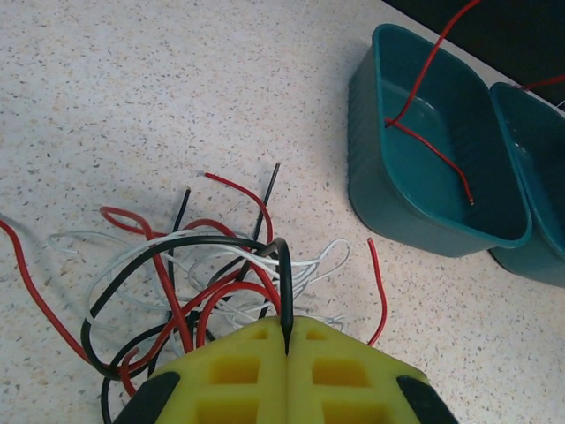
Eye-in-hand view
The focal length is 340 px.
How far apart are the spot at (x=473, y=126) and the spot at (x=137, y=384) in real space, point to point? (Unit: millimetres) Roughly is fine. Just the number. -> 411
Tell me the distance from the viewpoint to the spot at (x=473, y=126). (Unit: millimetres) Roughly is fine. Just the number. -> 392
Length of the straight line joining the spot at (x=508, y=222) and the spot at (x=59, y=121)? (Unit: millimetres) Roughly is fine. Just the number. -> 377
What depth would a depth sensor at the camera report for the spot at (x=94, y=299)? (Unit: millimetres) Roughly is fine. Just the number. -> 196
If I drew a straight line from the spot at (x=94, y=299) to the spot at (x=538, y=93), how long would it be? (Unit: millimetres) Roughly is fine. Just the number. -> 788
